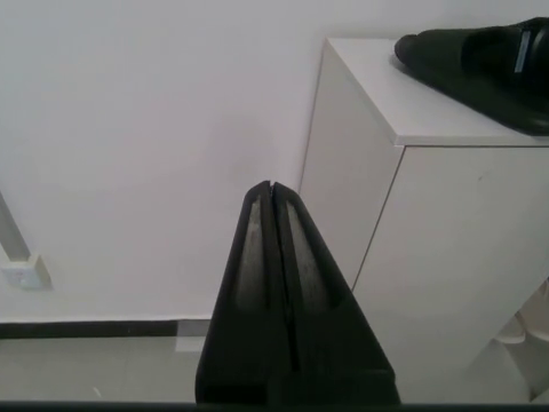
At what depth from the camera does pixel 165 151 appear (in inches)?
25.39

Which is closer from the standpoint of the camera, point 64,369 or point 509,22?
point 509,22

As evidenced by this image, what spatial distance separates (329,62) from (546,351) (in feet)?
2.49

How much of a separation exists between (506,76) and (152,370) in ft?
3.10

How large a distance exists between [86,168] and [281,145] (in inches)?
13.82

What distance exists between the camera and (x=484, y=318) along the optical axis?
570 mm

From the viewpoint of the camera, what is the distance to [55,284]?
83.4 cm

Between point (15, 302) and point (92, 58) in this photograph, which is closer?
point (92, 58)

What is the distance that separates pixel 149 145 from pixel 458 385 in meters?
0.83

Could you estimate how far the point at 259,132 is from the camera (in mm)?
641

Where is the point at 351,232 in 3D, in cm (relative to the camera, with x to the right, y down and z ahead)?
(9.1, 3.2, 46.1)

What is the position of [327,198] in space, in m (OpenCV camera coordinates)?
(0.074, -0.011, 0.550)

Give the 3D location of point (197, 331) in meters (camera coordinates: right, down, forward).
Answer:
(-0.210, 0.338, 0.997)

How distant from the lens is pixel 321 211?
23.00 inches

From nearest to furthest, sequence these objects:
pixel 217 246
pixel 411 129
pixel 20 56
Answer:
1. pixel 411 129
2. pixel 20 56
3. pixel 217 246

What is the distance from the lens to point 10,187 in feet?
2.13

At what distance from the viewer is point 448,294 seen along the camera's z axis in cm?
51.0

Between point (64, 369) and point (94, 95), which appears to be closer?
point (94, 95)

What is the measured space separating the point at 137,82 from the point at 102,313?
24.70 inches

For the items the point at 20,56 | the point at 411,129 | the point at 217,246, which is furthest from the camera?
the point at 217,246

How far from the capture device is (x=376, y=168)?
386 mm

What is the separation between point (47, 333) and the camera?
93.7cm

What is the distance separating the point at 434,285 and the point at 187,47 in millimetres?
468
